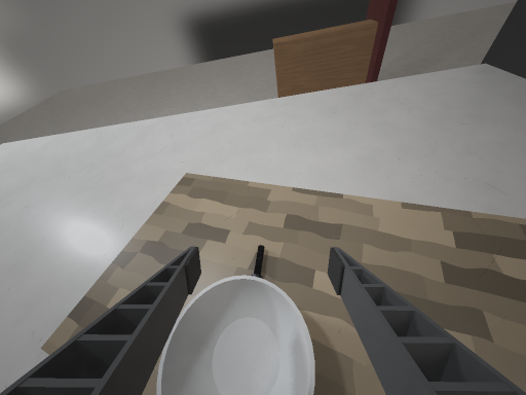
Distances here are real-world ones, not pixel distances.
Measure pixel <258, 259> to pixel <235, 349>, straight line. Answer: Approx. 7.9cm.
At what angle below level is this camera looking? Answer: Approx. 48°.
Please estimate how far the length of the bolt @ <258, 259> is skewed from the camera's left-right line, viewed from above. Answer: Approx. 82°.
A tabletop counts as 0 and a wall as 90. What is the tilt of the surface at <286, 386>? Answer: Approx. 46°.
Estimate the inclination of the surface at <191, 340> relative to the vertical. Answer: Approx. 31°.
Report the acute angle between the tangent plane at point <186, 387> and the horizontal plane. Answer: Approx. 58°.
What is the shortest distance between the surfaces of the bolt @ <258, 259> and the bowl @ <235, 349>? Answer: Approx. 1.6cm.
